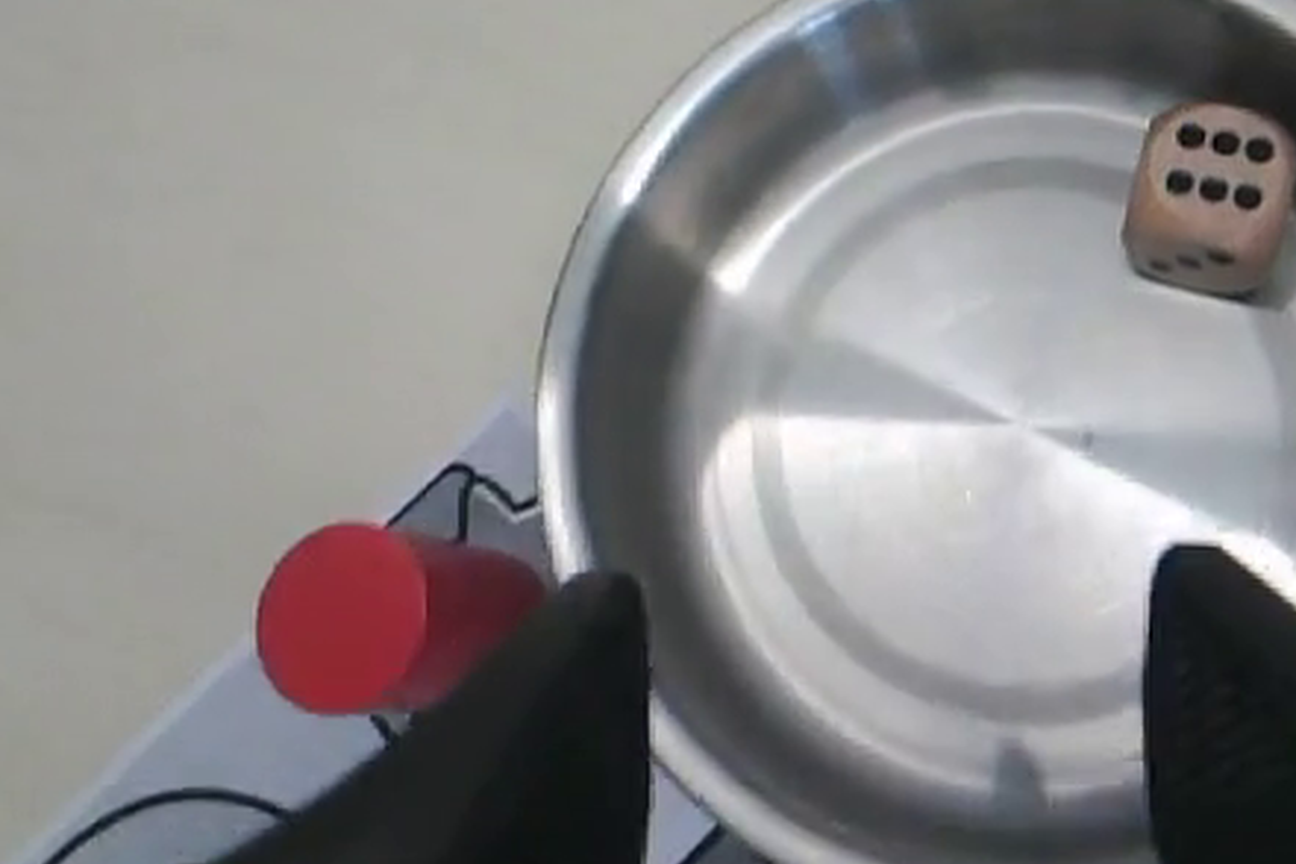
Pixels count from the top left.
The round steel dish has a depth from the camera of 30 cm.
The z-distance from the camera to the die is 27 cm.
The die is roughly 3 cm across.
